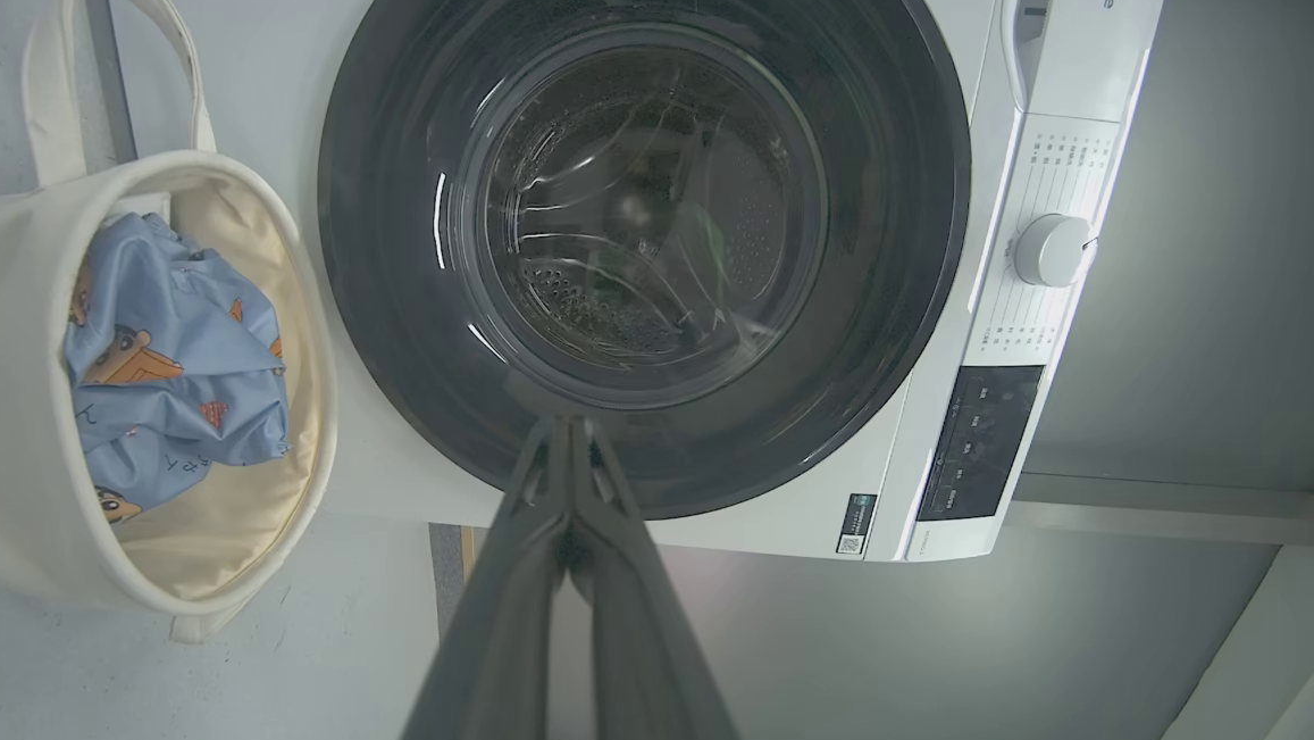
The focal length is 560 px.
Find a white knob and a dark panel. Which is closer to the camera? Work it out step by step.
White knob: pixel (1049, 250), depth ≈ 40.6 cm
Dark panel: pixel (979, 440), depth ≈ 49.0 cm
Comparison: 40.6 < 49.0
Closer to the camera: white knob
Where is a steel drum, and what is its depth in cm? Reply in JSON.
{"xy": [588, 299], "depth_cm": 49.9}
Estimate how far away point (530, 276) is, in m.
0.50
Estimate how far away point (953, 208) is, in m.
0.39
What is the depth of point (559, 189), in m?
0.48
